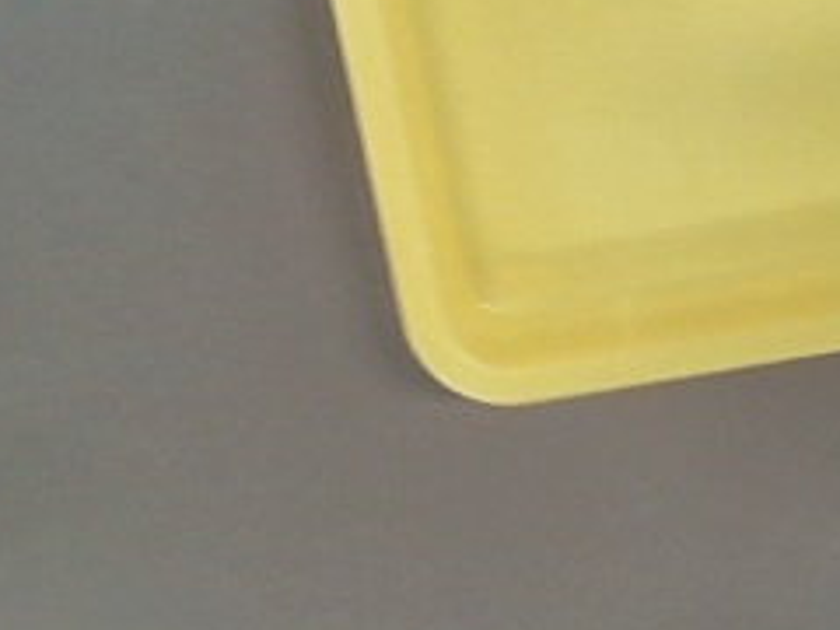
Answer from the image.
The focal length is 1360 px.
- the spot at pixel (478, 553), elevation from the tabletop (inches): 0
